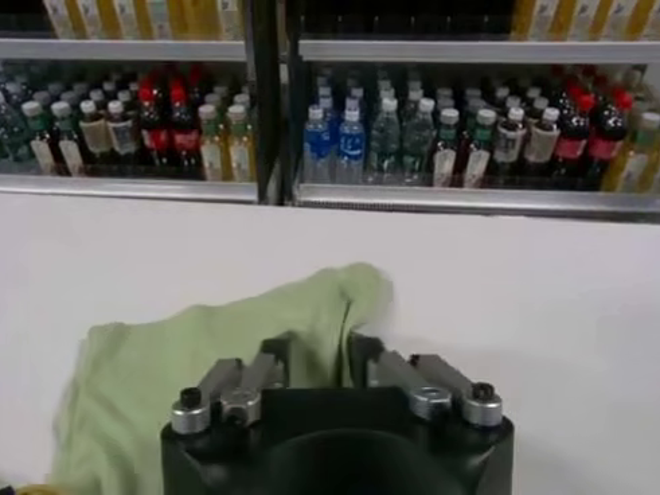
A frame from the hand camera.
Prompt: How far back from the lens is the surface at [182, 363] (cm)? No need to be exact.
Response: approximately 22 cm

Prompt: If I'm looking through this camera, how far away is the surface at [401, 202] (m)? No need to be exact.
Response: approximately 1.04 m

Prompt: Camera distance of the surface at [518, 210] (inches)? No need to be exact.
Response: approximately 41 in

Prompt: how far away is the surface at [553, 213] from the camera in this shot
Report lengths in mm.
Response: approximately 1049 mm

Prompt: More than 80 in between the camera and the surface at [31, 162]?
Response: nope

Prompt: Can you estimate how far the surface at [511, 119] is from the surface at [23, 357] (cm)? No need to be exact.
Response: approximately 100 cm

